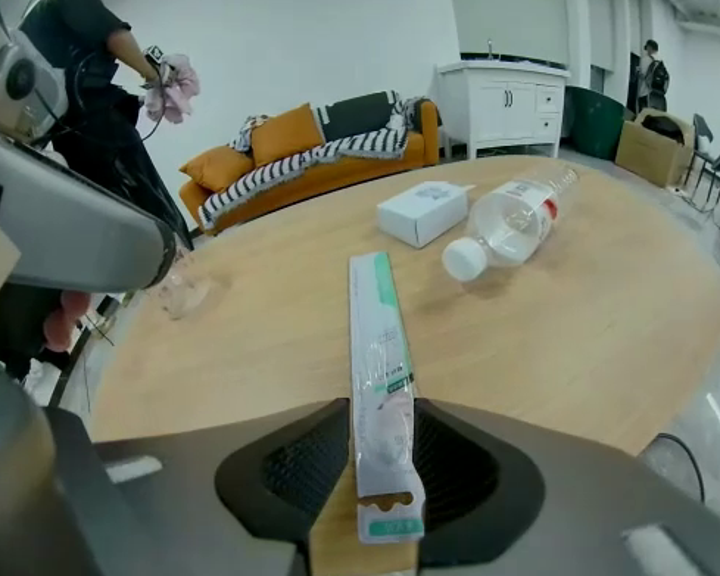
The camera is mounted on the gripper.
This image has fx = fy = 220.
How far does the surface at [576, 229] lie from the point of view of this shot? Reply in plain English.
Its depth is about 0.191 m.
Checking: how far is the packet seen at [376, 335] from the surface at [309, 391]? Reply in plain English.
I get 0.064 m.
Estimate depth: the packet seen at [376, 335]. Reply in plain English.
Somewhere near 0.167 m.
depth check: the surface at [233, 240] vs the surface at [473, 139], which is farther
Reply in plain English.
It's the surface at [473, 139].
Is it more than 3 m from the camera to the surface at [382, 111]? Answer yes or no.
no
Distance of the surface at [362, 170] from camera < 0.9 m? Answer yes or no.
no
